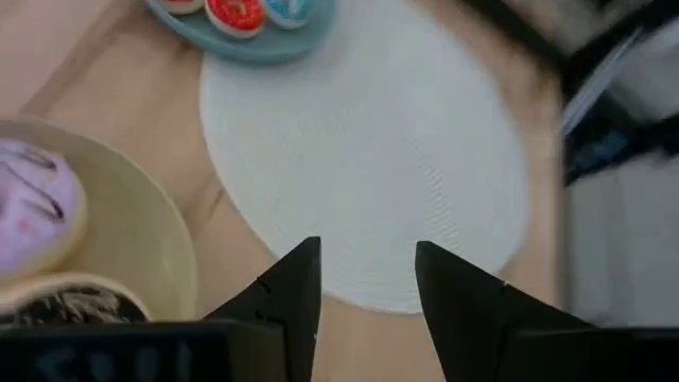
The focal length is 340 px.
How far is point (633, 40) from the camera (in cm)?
48.6
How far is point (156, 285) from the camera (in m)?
0.204
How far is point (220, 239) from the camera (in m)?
0.237
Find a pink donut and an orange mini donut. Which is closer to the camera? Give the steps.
Pink donut: at (44, 211), depth ≈ 16.8 cm
Orange mini donut: at (237, 16), depth ≈ 28.6 cm
Comparison: 16.8 < 28.6
Answer: pink donut
